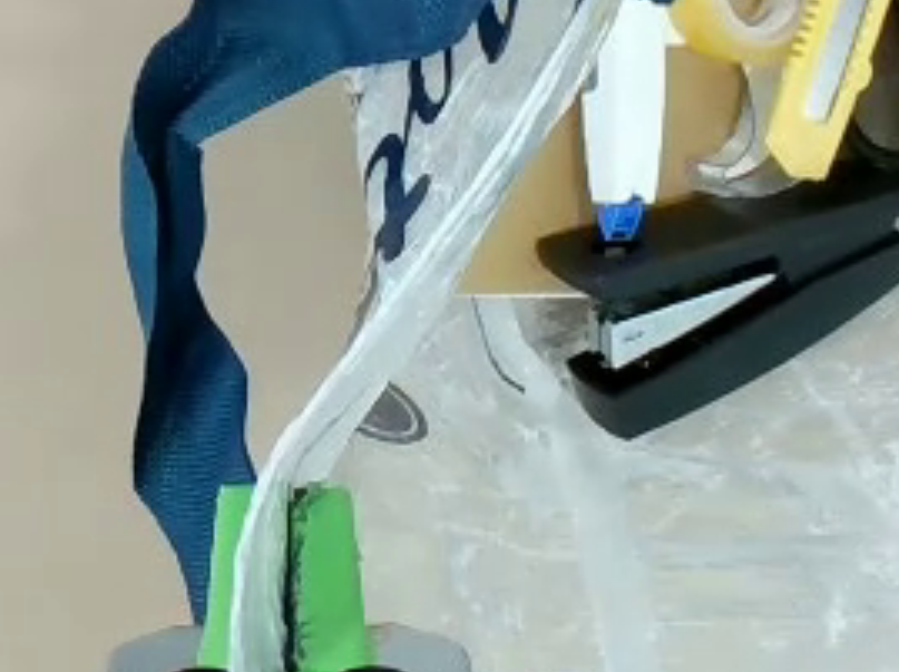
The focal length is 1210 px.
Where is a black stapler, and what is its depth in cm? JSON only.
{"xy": [730, 282], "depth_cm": 32.5}
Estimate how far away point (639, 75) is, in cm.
30.5
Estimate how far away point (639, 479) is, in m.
0.322
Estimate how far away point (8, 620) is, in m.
0.402
